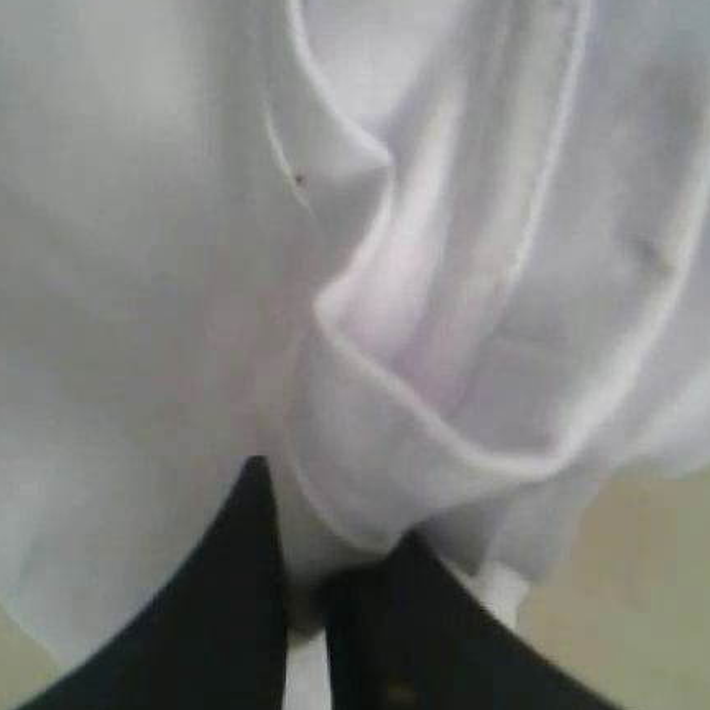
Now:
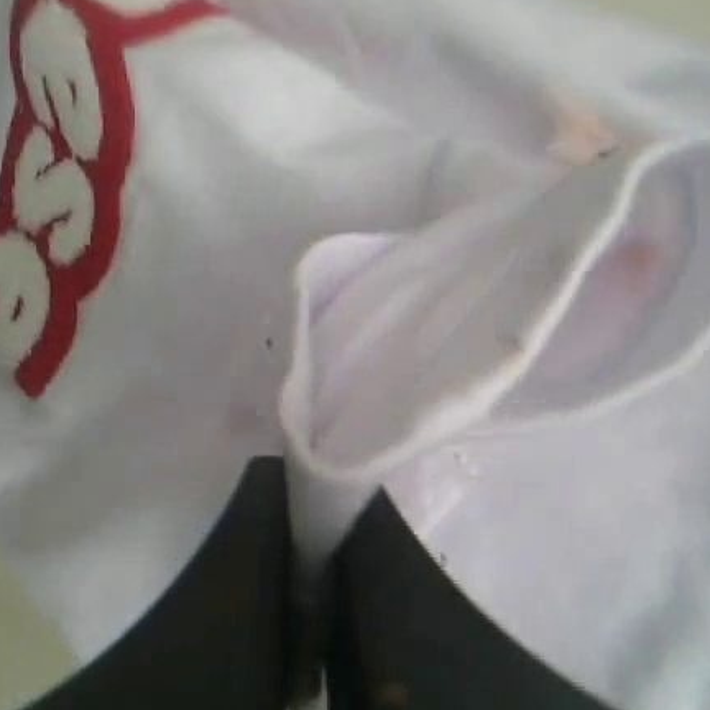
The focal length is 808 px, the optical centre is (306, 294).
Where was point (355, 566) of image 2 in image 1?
on the gripper
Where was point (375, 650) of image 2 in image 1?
on the gripper
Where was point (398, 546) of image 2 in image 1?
on the gripper
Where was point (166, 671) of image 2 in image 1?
on the gripper
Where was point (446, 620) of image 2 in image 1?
on the gripper
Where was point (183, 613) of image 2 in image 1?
on the gripper
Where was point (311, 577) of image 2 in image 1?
on the gripper
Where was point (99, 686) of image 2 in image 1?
on the gripper
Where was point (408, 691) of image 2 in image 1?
on the gripper
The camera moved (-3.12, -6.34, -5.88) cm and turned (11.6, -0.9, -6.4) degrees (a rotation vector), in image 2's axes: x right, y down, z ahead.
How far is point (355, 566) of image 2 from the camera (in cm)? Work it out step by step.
Match in image 1: it moves with the camera, so can't triangulate
Depth by eye ~ 8.6 cm
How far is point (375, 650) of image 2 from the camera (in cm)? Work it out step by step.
Match in image 1: it moves with the camera, so can't triangulate
Depth by eye ~ 7.1 cm
